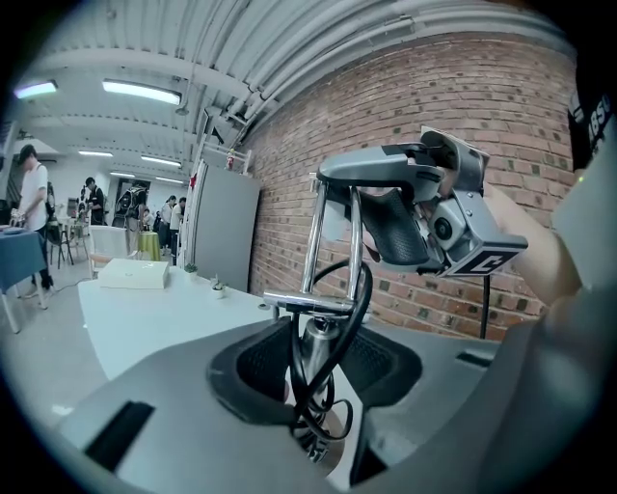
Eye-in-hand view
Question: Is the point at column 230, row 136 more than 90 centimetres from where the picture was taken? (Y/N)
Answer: Y

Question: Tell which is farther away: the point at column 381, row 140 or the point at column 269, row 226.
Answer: the point at column 269, row 226

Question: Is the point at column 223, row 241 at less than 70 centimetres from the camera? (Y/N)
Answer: N

